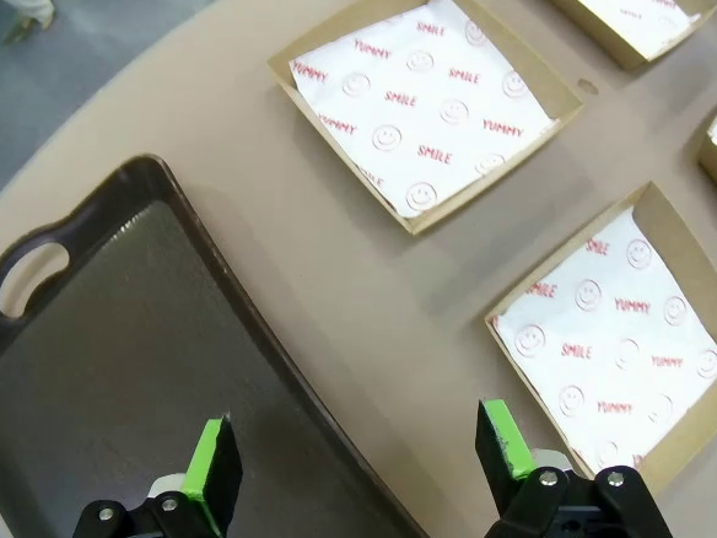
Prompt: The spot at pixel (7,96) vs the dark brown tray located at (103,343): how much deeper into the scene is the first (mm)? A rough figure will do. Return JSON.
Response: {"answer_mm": 730}

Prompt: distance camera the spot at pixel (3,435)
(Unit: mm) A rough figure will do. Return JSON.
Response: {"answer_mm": 261}

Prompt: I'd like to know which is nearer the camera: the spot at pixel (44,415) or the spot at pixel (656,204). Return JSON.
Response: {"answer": "spot at pixel (656,204)"}

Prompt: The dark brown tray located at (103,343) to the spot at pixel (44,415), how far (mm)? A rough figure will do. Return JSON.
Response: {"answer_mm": 85}

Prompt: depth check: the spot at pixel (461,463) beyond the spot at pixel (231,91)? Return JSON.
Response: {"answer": false}

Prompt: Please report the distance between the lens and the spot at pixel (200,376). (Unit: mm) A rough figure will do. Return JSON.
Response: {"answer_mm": 249}

